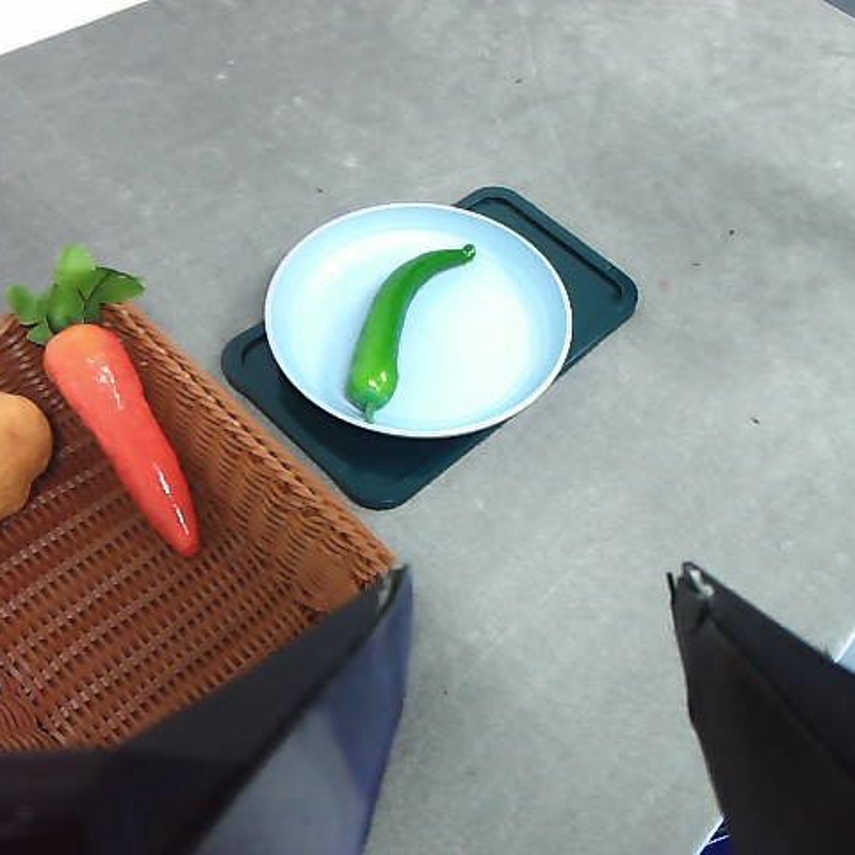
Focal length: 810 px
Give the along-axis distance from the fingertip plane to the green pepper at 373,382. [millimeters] approx. 364 millimeters
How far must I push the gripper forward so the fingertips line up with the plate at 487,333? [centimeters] approx. 44 centimeters
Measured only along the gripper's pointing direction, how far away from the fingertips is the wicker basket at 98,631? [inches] approx. 9 inches
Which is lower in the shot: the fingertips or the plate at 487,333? the fingertips
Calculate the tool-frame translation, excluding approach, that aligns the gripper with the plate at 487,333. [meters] 0.04 meters to the left and 0.06 meters down
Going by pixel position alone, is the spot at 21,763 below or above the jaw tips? below
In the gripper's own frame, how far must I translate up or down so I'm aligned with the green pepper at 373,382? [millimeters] 76 millimeters down
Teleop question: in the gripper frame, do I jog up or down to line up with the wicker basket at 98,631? down
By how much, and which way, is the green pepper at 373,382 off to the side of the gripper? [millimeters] 107 millimeters to the left
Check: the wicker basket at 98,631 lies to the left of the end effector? yes
